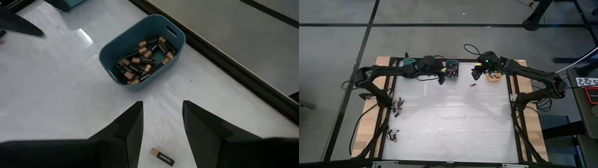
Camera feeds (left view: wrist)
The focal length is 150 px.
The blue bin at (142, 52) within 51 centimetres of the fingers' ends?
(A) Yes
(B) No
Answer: (A) Yes
